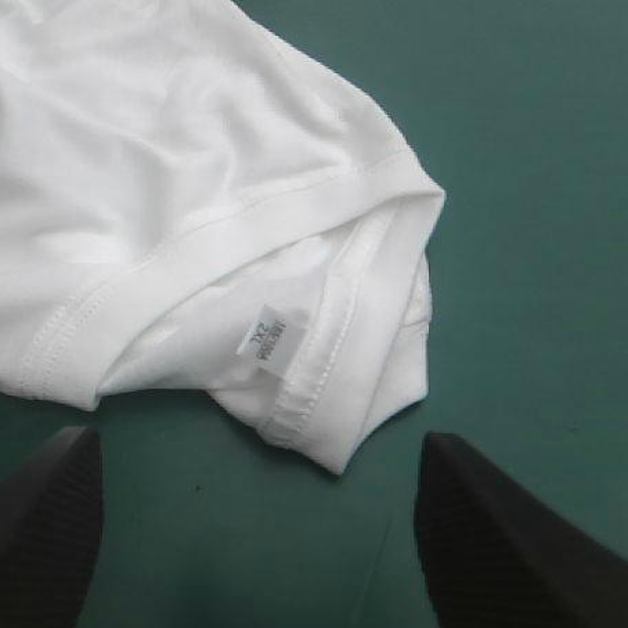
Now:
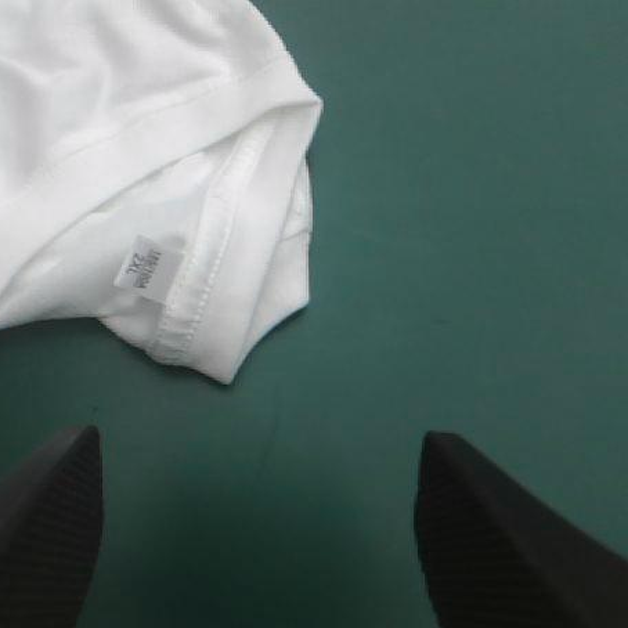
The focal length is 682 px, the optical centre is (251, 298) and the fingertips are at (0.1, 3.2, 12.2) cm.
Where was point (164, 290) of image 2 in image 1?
[284, 364]
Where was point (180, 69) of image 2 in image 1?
[302, 158]
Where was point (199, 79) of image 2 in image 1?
[320, 168]
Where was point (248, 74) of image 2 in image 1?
[369, 165]
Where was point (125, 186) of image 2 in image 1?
[244, 262]
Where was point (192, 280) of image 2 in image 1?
[314, 356]
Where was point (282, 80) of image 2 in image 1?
[404, 172]
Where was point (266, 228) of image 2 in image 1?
[387, 312]
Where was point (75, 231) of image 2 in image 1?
[195, 302]
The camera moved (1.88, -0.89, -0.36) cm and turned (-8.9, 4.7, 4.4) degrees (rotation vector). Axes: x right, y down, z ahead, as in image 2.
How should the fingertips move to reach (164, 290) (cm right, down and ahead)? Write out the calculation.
Match in image 1: (284, 364)
Lens distortion: small
Without the rotation = (284, 364) rotated by (8.9, -4.7, -4.4) degrees = (229, 257)
Parallax in x = 229 - 164 = 65 px
Pixels from centre = 229 - 251 = -22 px
Depth = (focal length · move right - pixels from centre · move ahead) / parallax = (682 · 1.88 - (-22) · (-0.36)) / 65 = (1282.16 - 7.92) / 65 = 1274.24 / 65 = 19.6 cm
Right of the camera = (x - centre x) · depth / focal length = (164 - 251) · 19.6 / 682 = -2.5 cm
Down from the camera = (y - centre y) · depth / focal length = (290 - 298) · 19.6 / 682 = -0.2 cm
Offset = (right, down, depth) - fingertips = (-2.5, -0.2, 19.6) - (0.1, 3.2, 12.2) = (-2.6, -3.4, 7.4) cm
If I closed now, would that point be between the fingertips? no
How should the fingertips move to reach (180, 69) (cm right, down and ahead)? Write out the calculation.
Match in image 1: (302, 158)
Lens distortion: small
Without the rotation = (302, 158) rotated by (8.9, -4.7, -4.4) degrees = (231, 42)
Parallax in x = 231 - 180 = 51 px
Pixels from centre = 231 - 251 = -20 px
Depth = (focal length · move right - pixels from centre · move ahead) / parallax = (682 · 1.88 - (-20) · (-0.36)) / 51 = (1282.16 - 7.2) / 51 = 1274.96 / 51 = 25.0 cm
Right of the camera = (x - centre x) · depth / focal length = (180 - 251) · 25.0 / 682 = -2.6 cm
Down from the camera = (y - centre y) · depth / focal length = (69 - 298) · 25.0 / 682 = -8.4 cm
Offset = (right, down, depth) - fingertips = (-2.6, -8.4, 25.0) - (0.1, 3.2, 12.2) = (-2.7, -11.6, 12.8) cm
If I closed now, would that point be between the fingertips? no
